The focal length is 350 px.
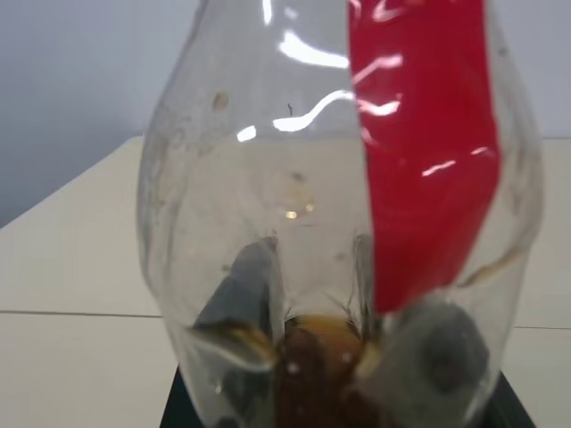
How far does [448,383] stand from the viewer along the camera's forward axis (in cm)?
6.1

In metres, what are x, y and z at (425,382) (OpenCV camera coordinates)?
(0.024, 0.028, 0.060)

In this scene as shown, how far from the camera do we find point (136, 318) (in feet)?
0.71

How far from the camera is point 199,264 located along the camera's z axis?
0.18 meters

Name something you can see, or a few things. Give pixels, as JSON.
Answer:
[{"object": "bottle", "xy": [339, 224]}]

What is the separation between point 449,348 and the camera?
0.07m

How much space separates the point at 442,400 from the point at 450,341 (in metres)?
0.02

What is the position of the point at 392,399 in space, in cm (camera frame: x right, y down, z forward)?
(1.7, 2.9, 5.5)

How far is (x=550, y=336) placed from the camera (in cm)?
20.1

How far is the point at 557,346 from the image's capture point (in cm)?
19.5

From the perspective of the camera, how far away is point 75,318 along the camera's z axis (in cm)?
22.1

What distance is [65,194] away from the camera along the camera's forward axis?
1.293ft
